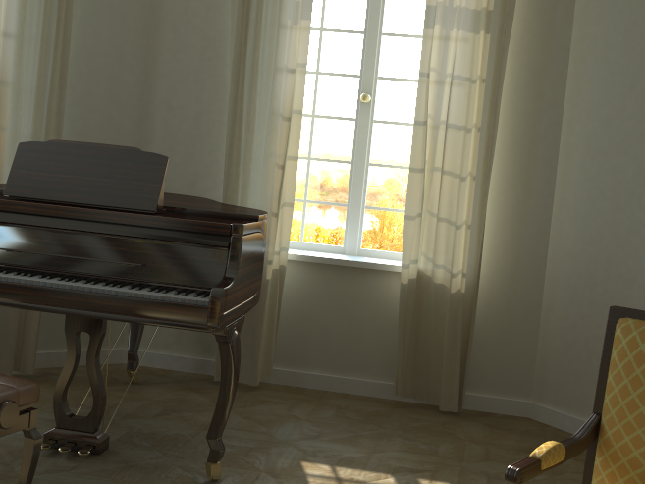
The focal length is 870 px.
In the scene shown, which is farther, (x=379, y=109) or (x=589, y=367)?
(x=379, y=109)

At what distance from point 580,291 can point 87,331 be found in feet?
9.38

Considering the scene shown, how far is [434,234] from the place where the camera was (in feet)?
17.6

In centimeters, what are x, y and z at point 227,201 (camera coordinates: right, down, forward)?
(-60, -25, 545)

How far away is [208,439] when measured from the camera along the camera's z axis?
152 inches

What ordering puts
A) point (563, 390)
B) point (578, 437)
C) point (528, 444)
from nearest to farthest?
point (578, 437), point (528, 444), point (563, 390)

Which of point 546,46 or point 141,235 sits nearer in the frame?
point 141,235

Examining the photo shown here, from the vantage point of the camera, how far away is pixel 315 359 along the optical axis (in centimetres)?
566

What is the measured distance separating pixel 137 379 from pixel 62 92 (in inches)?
70.6

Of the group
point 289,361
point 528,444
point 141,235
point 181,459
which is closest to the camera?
point 141,235

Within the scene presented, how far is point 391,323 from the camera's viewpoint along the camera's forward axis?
5.57 meters

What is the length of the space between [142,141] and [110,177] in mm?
1933

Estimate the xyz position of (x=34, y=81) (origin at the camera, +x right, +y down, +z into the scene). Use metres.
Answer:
(-1.71, -0.95, 5.15)

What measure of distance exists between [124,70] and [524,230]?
2751 mm

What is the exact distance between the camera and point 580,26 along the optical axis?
5.22 m

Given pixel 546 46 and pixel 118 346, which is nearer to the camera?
pixel 546 46

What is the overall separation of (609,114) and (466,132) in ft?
2.70

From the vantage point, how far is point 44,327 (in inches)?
217

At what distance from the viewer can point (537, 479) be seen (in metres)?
4.32

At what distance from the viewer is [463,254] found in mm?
5270

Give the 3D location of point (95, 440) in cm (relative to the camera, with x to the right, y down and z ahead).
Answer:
(-105, 92, 407)

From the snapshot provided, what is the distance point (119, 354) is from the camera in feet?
19.1

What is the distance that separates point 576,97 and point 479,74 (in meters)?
0.60
